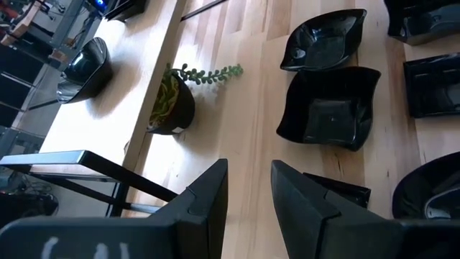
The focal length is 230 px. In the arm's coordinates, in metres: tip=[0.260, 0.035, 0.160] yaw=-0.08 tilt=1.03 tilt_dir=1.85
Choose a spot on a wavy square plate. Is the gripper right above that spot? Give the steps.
Wavy square plate: at (330, 108)
Going straight down, the gripper lands at: (326, 229)
Offset right in the image ≈ 0.034 m
Offset up in the image ≈ 0.128 m
Image right, in the arm's axes = (cos(yaw), sin(yaw)) = (cos(-0.08), sin(-0.08)) = (0.997, -0.080)
Image up, in the arm's axes = (-sin(yaw), cos(yaw)) = (0.080, 0.997)
Move = offset right · image right + offset up · image up = 0.034 · (0.997, -0.080) + 0.128 · (0.080, 0.997) = (0.044, 0.125) m
New position = tip + move = (0.260, 0.035) + (0.044, 0.125) = (0.304, 0.160) m
Length of the move = √(0.044² + 0.125²) = 0.133 m
Lined up (within 0.02 m)? 0.133 ≥ 0.02, so no
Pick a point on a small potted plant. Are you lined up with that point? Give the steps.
Small potted plant: at (171, 104)
Going straight down, the gripper lands at: (326, 229)
Offset right in the image ≈ -0.167 m
Offset up in the image ≈ 0.175 m
Image right, in the arm's axes = (cos(yaw), sin(yaw)) = (cos(-0.08), sin(-0.08)) = (0.997, -0.080)
Image up, in the arm's axes = (-sin(yaw), cos(yaw)) = (0.080, 0.997)
Move = offset right · image right + offset up · image up = -0.167 · (0.997, -0.080) + 0.175 · (0.080, 0.997) = (-0.152, 0.188) m
New position = tip + move = (0.260, 0.035) + (-0.152, 0.188) = (0.108, 0.223) m
Length of the move = √((-0.152)² + 0.188²) = 0.242 m
Lined up (within 0.02 m)? 0.242 ≥ 0.02, so no
